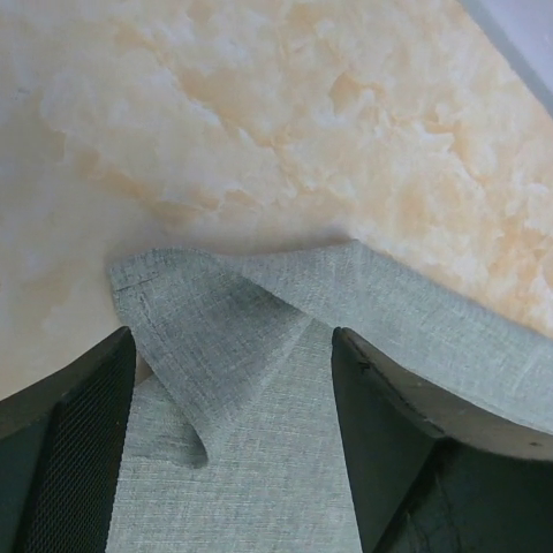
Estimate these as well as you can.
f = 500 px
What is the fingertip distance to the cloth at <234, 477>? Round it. about 4 in
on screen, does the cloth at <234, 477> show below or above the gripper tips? below
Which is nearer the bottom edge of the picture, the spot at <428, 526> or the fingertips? the spot at <428, 526>
